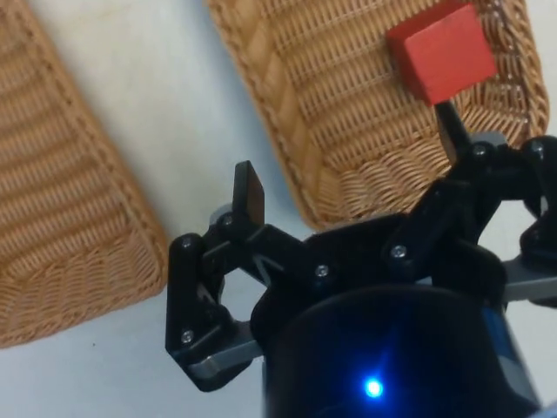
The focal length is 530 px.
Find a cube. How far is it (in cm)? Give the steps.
Location: (442, 52)
Opposite edges: (399, 74), (483, 31)
Apparent size = √((483 - 399)² + (74 - 31)²) = 94 px
True size ≈ 6.6 cm
Distance = focal length · true size / apparent size = 530 · 6.6 / 94 = 37.2 cm
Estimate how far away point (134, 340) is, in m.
0.531
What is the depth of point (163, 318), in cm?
52.0
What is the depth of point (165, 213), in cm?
46.7
